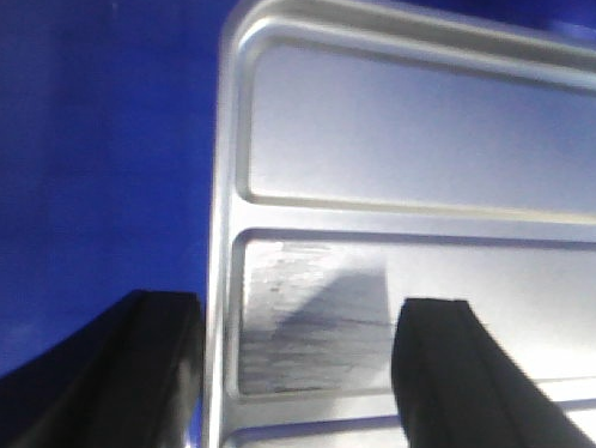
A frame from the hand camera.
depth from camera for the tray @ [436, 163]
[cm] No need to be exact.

It's 15 centimeters away.

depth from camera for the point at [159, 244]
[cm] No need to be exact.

It's 27 centimeters away.

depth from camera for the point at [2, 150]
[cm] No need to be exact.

It's 25 centimeters away.

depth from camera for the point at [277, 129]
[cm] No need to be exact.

It's 14 centimeters away.

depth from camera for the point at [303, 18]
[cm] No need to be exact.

It's 14 centimeters away.

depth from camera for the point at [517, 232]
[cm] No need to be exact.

It's 16 centimeters away.

